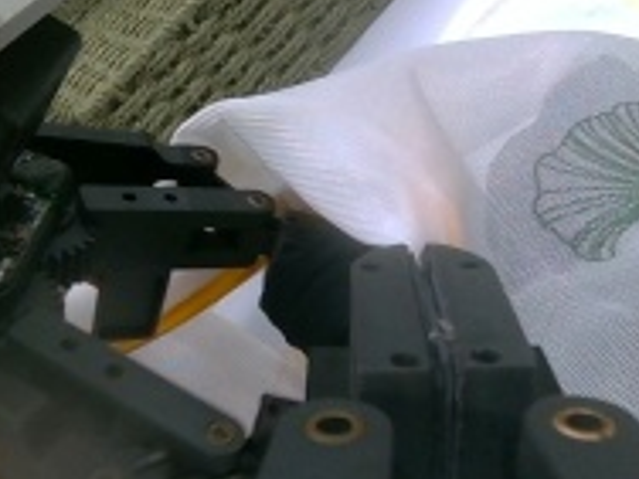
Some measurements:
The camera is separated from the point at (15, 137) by 4.9 in.
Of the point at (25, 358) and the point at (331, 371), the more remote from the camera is the point at (25, 358).
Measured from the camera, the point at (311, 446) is 2.7 in away.
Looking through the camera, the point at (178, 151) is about 7.9 in away.
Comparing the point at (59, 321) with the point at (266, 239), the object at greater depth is the point at (266, 239).
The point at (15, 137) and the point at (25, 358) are 1.6 in apart.
